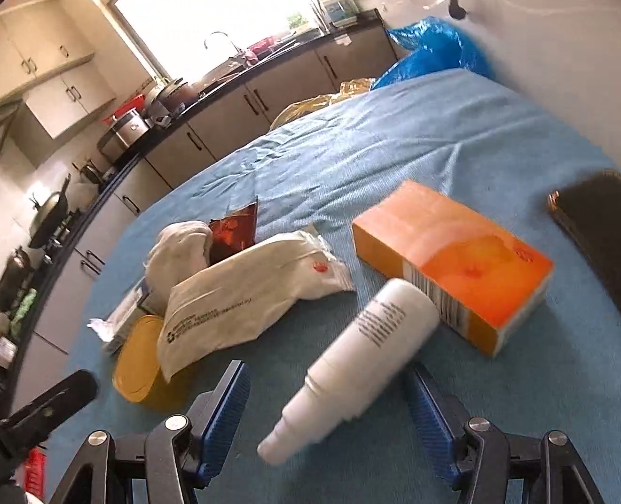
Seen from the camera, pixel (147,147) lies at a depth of 141.0 cm.
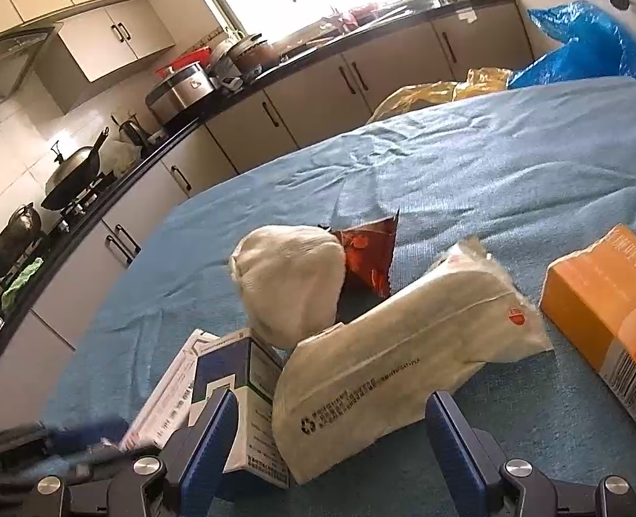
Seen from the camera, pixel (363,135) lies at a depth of 41.5 cm.
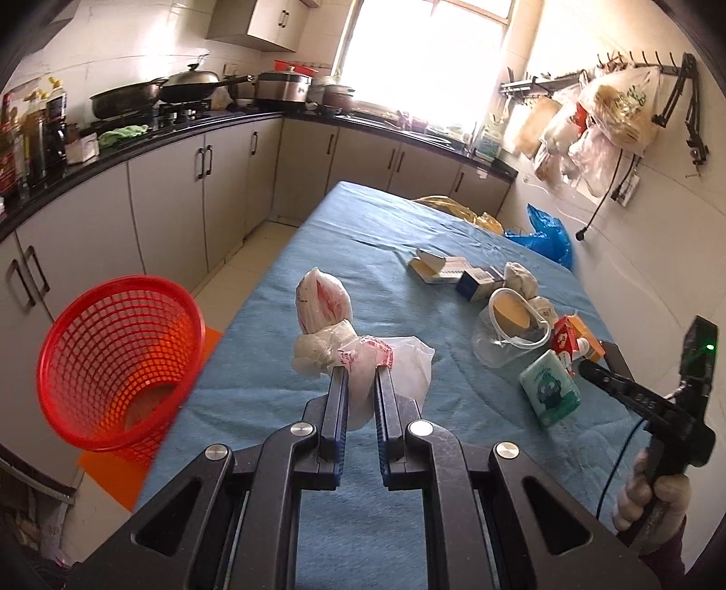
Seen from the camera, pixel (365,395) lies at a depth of 11.5 cm.
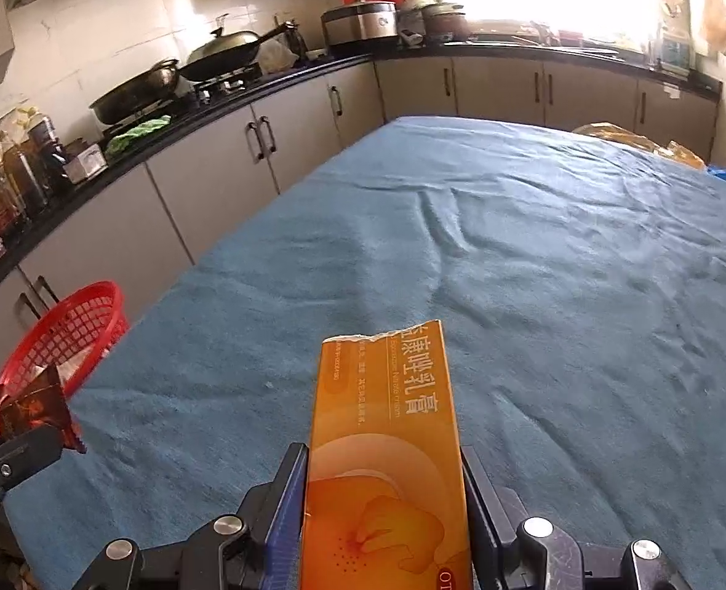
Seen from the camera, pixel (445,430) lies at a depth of 9.8 cm.
